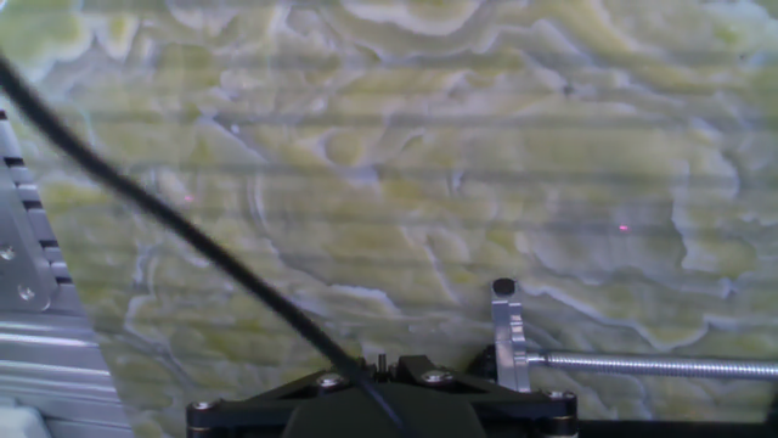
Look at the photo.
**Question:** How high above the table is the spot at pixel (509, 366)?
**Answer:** Around 4.9cm.

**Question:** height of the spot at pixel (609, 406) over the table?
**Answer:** Around 0.0cm.

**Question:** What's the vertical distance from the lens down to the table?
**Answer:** Around 34.7cm.

